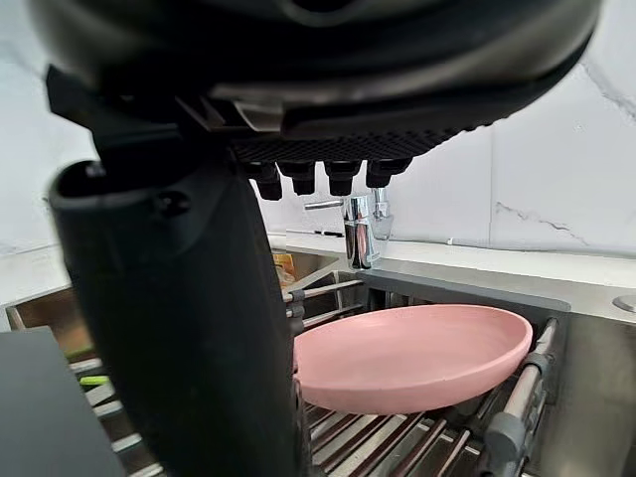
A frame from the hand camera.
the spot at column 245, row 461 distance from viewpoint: 6.5 centimeters
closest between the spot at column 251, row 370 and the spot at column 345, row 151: the spot at column 251, row 370
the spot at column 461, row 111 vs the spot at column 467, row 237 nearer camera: the spot at column 461, row 111
